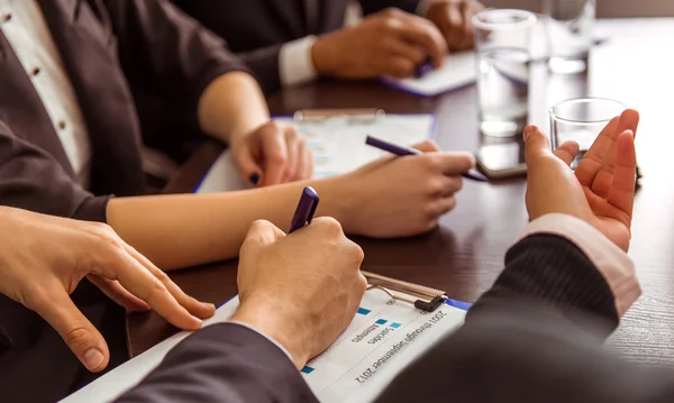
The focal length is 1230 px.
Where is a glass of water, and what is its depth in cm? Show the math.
Pixel: (503, 70)
Edges: (502, 136), (503, 10)
Apparent span = sqrt((503 - 502)^2 + (136 - 10)^2) = 126 px
Real span: about 14.3 cm
Depth = focal length * real span / apparent span = 1230 * 14.3 / 126 = 139.6 cm
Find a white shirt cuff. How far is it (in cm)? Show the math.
Pixel: (595, 255)
Edges: (546, 214), (640, 293)
Apparent span = sqrt((640 - 546)^2 + (293 - 214)^2) = 123 px
Real span: about 9.6 cm
Depth = focal length * real span / apparent span = 1230 * 9.6 / 123 = 96.0 cm
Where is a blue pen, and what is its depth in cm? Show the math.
Pixel: (415, 152)
Edges: (366, 138), (488, 180)
Apparent span = sqrt((488 - 366)^2 + (180 - 138)^2) = 129 px
Real span: about 12.9 cm
Depth = focal length * real span / apparent span = 1230 * 12.9 / 129 = 123.0 cm
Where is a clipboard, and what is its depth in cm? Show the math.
Pixel: (333, 142)
Edges: (196, 186), (434, 117)
Apparent span = sqrt((434 - 196)^2 + (186 - 117)^2) = 248 px
Real span: about 28.7 cm
Depth = focal length * real span / apparent span = 1230 * 28.7 / 248 = 142.3 cm
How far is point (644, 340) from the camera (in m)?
1.028
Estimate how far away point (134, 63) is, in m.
1.608
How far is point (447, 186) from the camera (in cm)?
122.4
